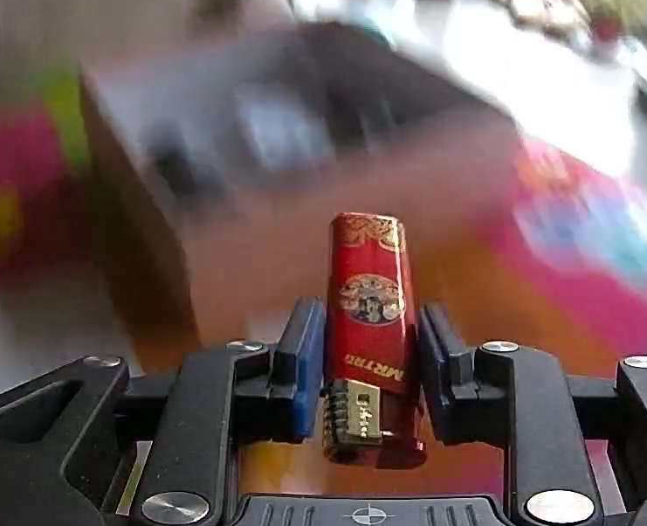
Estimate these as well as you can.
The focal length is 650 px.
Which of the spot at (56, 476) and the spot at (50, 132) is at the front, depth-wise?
spot at (56, 476)
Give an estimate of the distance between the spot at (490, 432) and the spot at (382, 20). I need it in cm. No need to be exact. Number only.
223
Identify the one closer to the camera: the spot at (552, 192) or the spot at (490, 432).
spot at (490, 432)
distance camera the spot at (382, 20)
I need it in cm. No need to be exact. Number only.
215
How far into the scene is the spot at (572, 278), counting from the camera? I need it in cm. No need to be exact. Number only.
33
